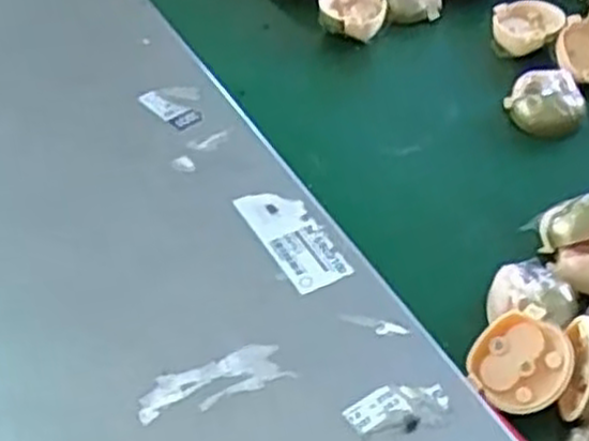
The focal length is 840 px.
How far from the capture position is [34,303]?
0.432m

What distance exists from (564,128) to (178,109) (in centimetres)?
24.9

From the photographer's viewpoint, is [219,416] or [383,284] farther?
[383,284]

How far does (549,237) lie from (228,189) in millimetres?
180

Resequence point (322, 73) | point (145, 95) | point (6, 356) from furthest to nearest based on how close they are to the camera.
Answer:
point (322, 73)
point (145, 95)
point (6, 356)

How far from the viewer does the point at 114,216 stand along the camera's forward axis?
0.471m

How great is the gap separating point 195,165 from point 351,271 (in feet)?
0.397

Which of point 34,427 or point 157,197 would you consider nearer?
point 34,427

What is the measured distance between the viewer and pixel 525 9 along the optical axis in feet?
1.995

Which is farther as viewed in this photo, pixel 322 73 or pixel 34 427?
pixel 322 73

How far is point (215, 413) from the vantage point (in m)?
0.375

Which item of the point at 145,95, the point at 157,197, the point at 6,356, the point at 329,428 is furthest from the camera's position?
the point at 145,95

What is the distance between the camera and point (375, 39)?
2.033ft

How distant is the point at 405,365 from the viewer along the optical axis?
0.389 metres

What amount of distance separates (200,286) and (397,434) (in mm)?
129

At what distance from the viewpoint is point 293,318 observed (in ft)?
1.365

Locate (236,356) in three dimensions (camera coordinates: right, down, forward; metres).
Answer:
(-0.028, 0.065, 0.397)

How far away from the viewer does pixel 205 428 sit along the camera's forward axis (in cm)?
37.0

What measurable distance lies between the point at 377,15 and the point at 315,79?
69 millimetres

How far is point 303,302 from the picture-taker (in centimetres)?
42.6

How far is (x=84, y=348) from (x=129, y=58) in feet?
0.752

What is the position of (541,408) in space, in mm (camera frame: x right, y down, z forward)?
(118, 89, 390)

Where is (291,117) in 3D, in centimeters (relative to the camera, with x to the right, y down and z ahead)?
(-0.2, -6.9, 57.4)
